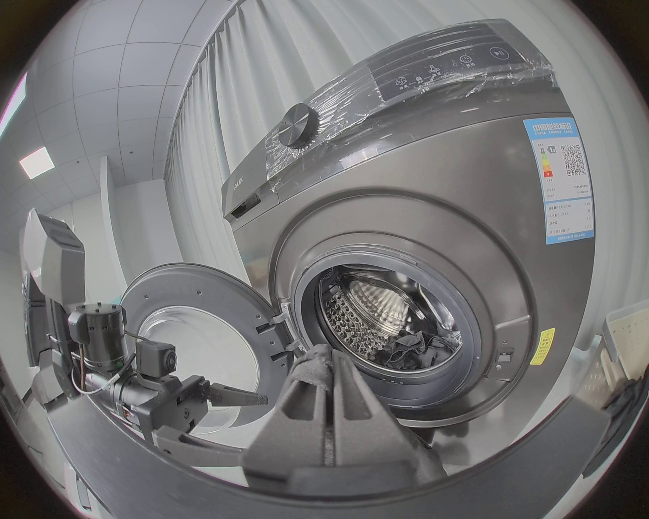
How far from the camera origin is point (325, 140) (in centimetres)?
17.7

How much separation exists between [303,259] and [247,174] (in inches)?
7.59

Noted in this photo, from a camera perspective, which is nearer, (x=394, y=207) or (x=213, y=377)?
(x=394, y=207)

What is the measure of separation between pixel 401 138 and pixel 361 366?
0.442 metres

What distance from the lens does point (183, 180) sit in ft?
5.935

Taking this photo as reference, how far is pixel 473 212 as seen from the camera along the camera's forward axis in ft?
0.420

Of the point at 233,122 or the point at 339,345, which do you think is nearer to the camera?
the point at 339,345

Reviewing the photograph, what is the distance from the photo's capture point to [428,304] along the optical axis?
46.1 cm

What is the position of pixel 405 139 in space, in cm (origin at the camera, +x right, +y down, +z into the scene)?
(7.7, -11.4, 13.8)

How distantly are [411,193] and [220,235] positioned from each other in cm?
163.5

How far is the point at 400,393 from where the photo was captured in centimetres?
27.8

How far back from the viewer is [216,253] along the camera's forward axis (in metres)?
1.606

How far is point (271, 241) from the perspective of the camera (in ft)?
1.032

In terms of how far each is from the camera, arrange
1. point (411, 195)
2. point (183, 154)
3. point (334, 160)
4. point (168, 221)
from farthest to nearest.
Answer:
1. point (168, 221)
2. point (183, 154)
3. point (334, 160)
4. point (411, 195)

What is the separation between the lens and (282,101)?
0.716 meters

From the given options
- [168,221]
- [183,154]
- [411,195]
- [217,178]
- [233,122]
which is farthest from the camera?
[168,221]

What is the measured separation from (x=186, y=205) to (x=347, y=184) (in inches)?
104.93

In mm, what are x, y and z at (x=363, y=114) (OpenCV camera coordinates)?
(39, -147, 143)

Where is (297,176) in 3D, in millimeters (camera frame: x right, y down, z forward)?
(-38, -114, 226)

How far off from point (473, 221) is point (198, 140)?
2.068 m

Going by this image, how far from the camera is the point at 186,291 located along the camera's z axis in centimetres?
29.1

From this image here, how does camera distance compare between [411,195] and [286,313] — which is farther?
[286,313]

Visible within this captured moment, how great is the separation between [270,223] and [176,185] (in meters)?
3.116
